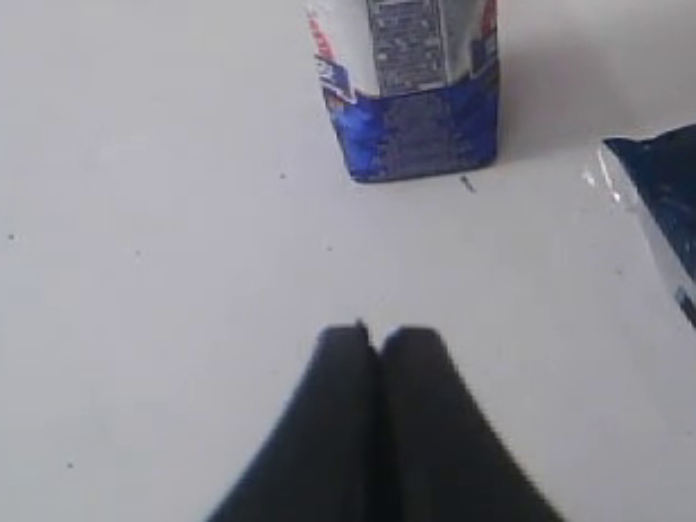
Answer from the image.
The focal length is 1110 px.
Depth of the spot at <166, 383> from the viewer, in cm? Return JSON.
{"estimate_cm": 29.3}
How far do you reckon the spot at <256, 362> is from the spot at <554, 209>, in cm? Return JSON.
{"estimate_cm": 9.4}
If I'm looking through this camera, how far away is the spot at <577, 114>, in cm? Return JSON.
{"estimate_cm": 33.9}
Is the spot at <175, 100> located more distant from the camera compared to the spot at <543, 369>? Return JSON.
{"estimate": true}
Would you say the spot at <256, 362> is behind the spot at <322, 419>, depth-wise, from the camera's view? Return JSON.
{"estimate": true}
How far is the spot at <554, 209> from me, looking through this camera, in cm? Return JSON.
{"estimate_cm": 31.5}
